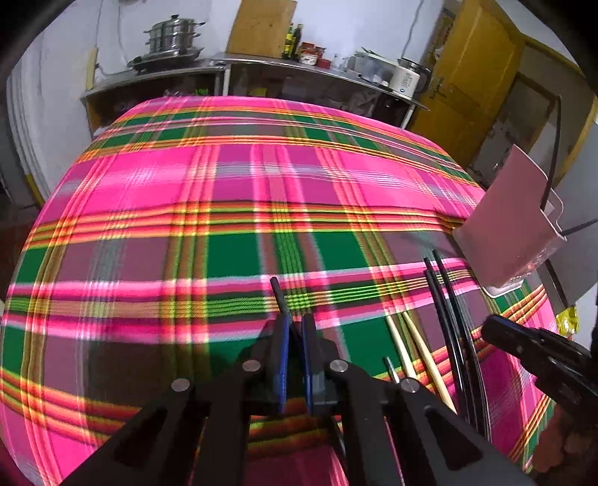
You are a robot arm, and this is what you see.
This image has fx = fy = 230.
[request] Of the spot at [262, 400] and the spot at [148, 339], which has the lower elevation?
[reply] The spot at [148, 339].
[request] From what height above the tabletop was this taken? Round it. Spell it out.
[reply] Thirteen centimetres.
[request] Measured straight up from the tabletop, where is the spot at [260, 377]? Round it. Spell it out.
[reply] Four centimetres.
